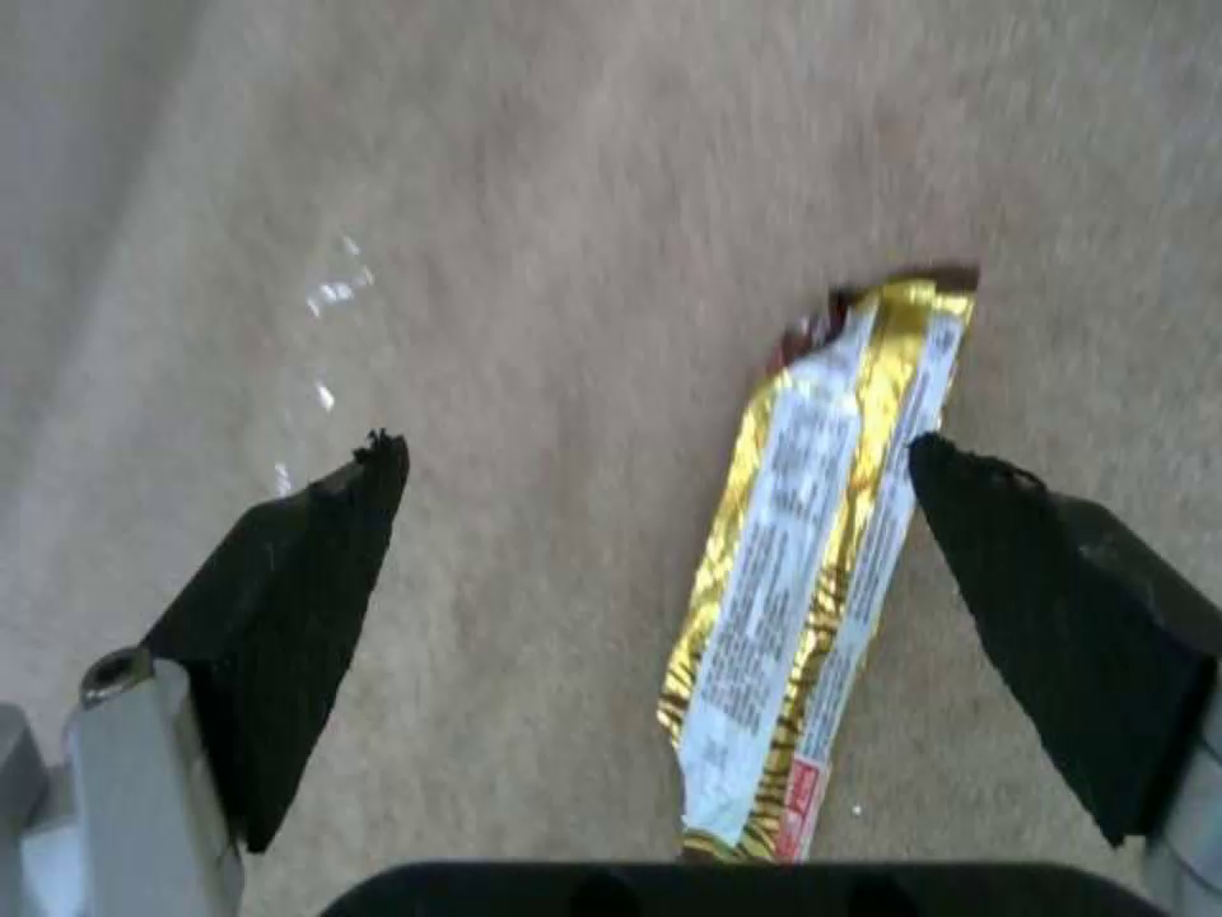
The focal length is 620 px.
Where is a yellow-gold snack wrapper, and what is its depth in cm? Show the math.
Location: (816, 504)
Endpoints: (711, 526), (888, 581)
Size in pixels = sqrt((888 - 711)^2 + (581 - 526)^2) = 185 px
Real size ≈ 6.8 cm
Distance from the camera = focal length * real size / size in pixels = 620 * 6.8 / 185 = 22.8 cm
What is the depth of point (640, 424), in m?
0.28
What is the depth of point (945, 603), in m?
0.24
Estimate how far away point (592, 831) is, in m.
0.27
